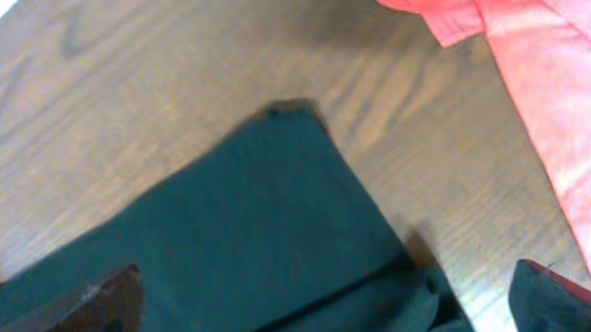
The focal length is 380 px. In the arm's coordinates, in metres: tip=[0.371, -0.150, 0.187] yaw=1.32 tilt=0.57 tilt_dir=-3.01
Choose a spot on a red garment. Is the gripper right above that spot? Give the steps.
Red garment: pixel (586, 21)
Spot straight below the gripper: (384, 224)
Offset right in the picture ≈ 0.139 m
Offset up in the picture ≈ 0.142 m
Picture right, in the arm's axes = (cos(yaw), sin(yaw)) = (cos(1.32), sin(1.32)) = (0.248, 0.969)
Picture up, in the arm's axes = (-sin(yaw), cos(yaw)) = (-0.969, 0.248)
Move = offset right × picture right + offset up × picture up = 0.139 × (0.248, 0.969) + 0.142 × (-0.969, 0.248) = (-0.103, 0.170) m
Goal = tip + move = (0.371, -0.150) + (-0.103, 0.170) = (0.268, 0.020) m
Length of the move = √((-0.103)² + 0.170²) = 0.199 m
Lined up (within 0.02 m)? 0.199 ≥ 0.02, so no
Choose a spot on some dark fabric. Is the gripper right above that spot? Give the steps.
Dark fabric: pixel (283, 283)
Spot straight below the gripper: (384, 224)
Offset right in the picture ≈ -0.081 m
Offset up in the picture ≈ -0.050 m
Picture right, in the arm's axes = (cos(yaw), sin(yaw)) = (cos(1.32), sin(1.32)) = (0.248, 0.969)
Picture up, in the arm's axes = (-sin(yaw), cos(yaw)) = (-0.969, 0.248)
Move = offset right × picture right + offset up × picture up = -0.081 × (0.248, 0.969) + (-0.050) × (-0.969, 0.248) = (0.028, -0.091) m
Goal = tip + move = (0.371, -0.150) + (0.028, -0.091) = (0.399, -0.241) m
Length of the move = √(0.028² + (-0.091)²) = 0.095 m
Lined up (within 0.02 m)? 0.095 ≥ 0.02, so no
